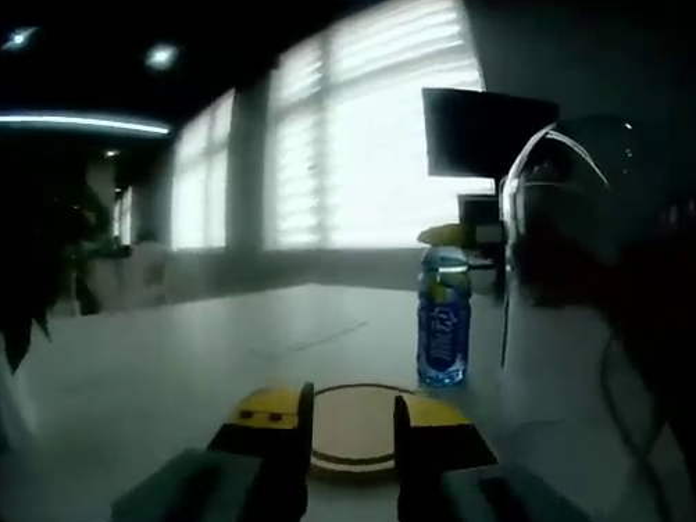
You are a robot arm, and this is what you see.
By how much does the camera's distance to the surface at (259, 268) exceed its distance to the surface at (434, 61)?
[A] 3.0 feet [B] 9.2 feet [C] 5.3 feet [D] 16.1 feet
A
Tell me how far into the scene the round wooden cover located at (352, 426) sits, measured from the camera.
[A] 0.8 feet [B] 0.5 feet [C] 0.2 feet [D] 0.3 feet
A
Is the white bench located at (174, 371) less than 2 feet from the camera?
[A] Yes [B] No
A
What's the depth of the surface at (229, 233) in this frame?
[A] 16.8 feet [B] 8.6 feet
B
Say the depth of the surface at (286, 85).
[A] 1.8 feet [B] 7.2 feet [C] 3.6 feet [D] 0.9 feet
B
